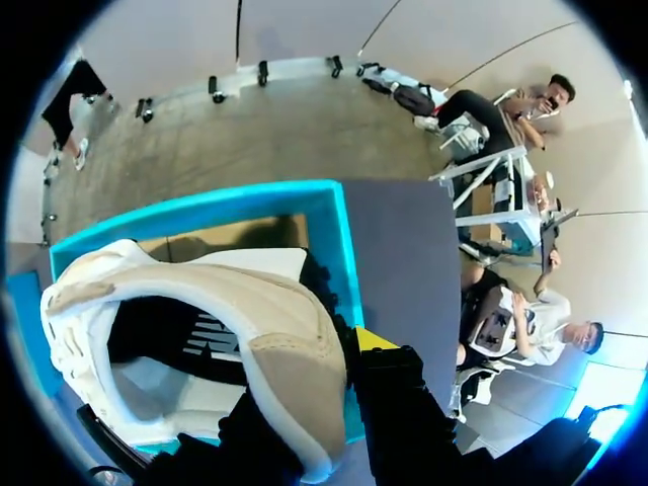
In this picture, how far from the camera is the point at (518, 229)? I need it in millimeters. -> approximately 792 mm
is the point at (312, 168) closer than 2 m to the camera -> yes
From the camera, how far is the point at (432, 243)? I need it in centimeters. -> approximately 39 cm
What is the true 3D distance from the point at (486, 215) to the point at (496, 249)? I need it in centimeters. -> approximately 43 cm
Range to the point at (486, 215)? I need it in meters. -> approximately 0.85 m
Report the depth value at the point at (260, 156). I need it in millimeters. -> approximately 1010 mm
